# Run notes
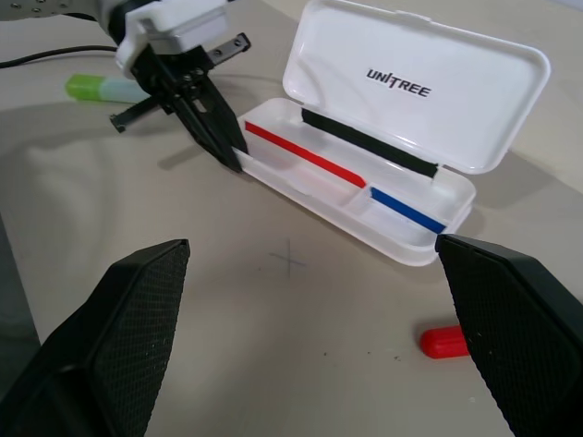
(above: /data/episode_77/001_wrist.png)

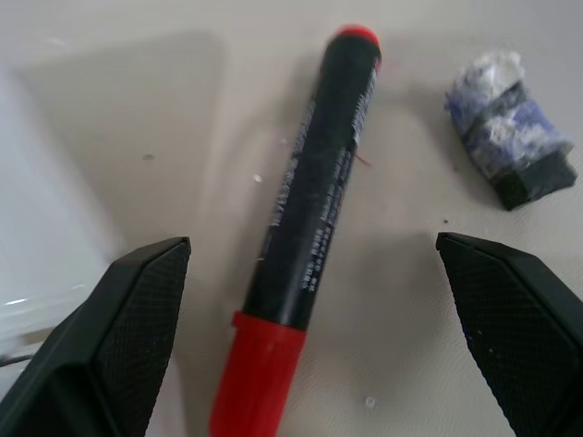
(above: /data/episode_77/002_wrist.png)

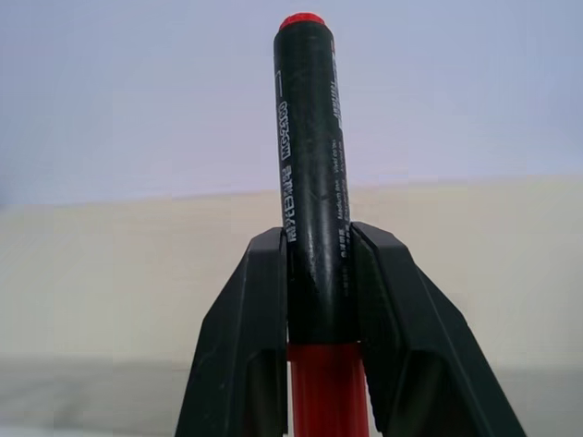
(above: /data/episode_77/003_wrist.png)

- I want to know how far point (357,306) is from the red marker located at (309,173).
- 0.034 m.
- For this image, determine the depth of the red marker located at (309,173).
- 0.091 m.
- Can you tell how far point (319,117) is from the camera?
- 0.094 m.
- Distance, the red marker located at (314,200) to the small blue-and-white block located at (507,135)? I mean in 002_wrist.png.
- 0.056 m.
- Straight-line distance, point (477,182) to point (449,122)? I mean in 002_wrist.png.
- 0.021 m.
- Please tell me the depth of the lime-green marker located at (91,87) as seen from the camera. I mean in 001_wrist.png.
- 0.349 m.
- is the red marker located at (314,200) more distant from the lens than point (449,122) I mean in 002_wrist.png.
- Nope.
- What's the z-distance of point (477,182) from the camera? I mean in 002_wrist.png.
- 0.110 m.
